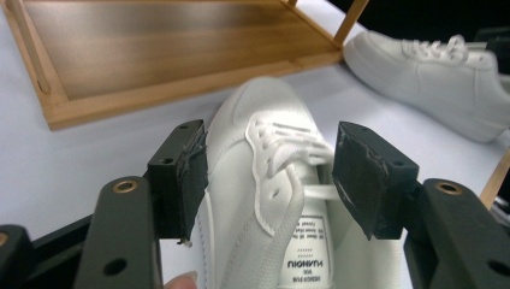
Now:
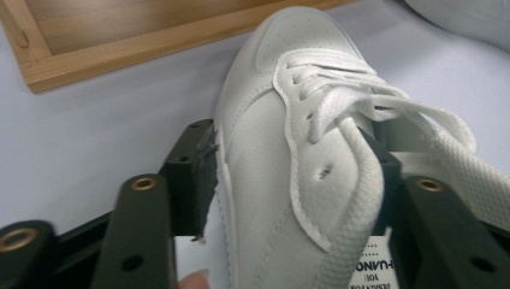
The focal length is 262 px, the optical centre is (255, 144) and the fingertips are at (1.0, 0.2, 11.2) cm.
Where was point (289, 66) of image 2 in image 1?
[257, 124]
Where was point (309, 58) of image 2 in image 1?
[271, 118]
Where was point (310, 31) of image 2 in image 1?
[275, 97]
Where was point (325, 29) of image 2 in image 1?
[286, 96]
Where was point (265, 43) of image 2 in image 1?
[240, 104]
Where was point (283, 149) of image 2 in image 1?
[251, 180]
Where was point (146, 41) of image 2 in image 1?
[145, 93]
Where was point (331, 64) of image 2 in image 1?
[286, 123]
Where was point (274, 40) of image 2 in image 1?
[248, 102]
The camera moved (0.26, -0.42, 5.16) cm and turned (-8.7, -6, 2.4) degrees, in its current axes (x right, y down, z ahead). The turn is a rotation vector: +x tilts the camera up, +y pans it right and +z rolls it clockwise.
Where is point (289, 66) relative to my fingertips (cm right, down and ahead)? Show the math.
In image 1: (257, 124)
Lens distortion: small
Without the rotation = (257, 124) rotated by (8.7, 6, -2.4) degrees = (283, 82)
Parallax in y = 82 - 66 = 16 px
Pixels from centre = 82 - 144 = -62 px
Depth = (focal length × move down - pixels from centre × move ahead) / parallax = (262 × (-0.42) - (-62) × 5.16) / 16 = (-110.04 - (-319.92)) / 16 = 209.88 / 16 = 13.1 cm
Right of the camera = (x - centre x) × depth / focal length = (289 - 255) × 13.1 / 262 = 1.7 cm
Down from the camera = (y - centre y) × depth / focal length = (66 - 144) × 13.1 / 262 = -3.9 cm
From the fingertips = (right, down, depth) - fingertips = (1.7, -3.9, 13.1) - (1.0, 0.2, 11.2) = (0.7, -4.1, 1.9) cm
Between the fingers? no
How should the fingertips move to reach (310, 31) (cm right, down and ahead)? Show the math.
In image 1: (275, 97)
Lens distortion: small
Without the rotation = (275, 97) rotated by (8.7, 6, -2.4) degrees = (301, 52)
Parallax in y = 52 - 31 = 21 px
Pixels from centre = 52 - 144 = -92 px
Depth = (focal length × move down - pixels from centre × move ahead) / parallax = (262 × (-0.42) - (-92) × 5.16) / 21 = (-110.04 - (-474.72)) / 21 = 364.68 / 21 = 17.4 cm
Right of the camera = (x - centre x) × depth / focal length = (310 - 255) × 17.4 / 262 = 3.7 cm
Down from the camera = (y - centre y) × depth / focal length = (31 - 144) × 17.4 / 262 = -7.5 cm
From the fingertips = (right, down, depth) - fingertips = (3.7, -7.5, 17.4) - (1.0, 0.2, 11.2) = (2.7, -7.7, 6.2) cm
Between the fingers? no
